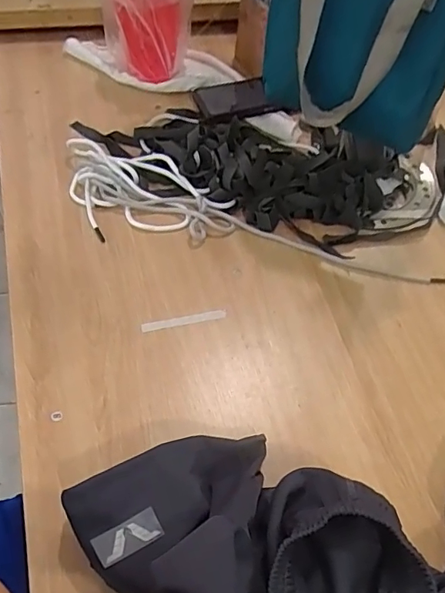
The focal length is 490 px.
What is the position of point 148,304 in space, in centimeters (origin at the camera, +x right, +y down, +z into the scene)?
(-8.6, 1.3, 57.5)

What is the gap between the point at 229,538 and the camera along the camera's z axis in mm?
306

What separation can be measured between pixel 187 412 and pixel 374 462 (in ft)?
0.631

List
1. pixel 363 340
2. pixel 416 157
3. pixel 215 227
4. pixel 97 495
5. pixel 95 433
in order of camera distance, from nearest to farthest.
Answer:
pixel 97 495 < pixel 95 433 < pixel 363 340 < pixel 215 227 < pixel 416 157

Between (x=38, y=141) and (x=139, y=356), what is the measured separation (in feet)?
1.304

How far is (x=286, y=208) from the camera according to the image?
0.672 m

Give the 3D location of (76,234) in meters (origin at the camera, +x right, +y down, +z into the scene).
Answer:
(-0.188, -0.074, 0.649)

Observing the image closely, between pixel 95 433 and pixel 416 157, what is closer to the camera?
pixel 95 433

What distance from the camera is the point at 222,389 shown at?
0.508m

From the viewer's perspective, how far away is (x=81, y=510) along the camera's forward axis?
358mm

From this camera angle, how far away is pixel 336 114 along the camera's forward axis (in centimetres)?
57.4

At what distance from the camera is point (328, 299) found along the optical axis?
0.592 meters

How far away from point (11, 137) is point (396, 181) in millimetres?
550

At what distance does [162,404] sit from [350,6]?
0.419 metres

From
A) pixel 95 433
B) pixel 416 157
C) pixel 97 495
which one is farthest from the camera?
pixel 416 157

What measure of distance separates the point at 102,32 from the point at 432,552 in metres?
0.932

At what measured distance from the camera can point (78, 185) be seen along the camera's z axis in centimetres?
68.9

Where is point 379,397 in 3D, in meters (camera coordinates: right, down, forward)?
(0.165, 0.109, 0.511)

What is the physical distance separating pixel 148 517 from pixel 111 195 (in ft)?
1.466

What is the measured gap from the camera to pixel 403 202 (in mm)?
709

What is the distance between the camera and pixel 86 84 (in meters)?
0.869

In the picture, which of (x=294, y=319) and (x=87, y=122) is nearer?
(x=294, y=319)
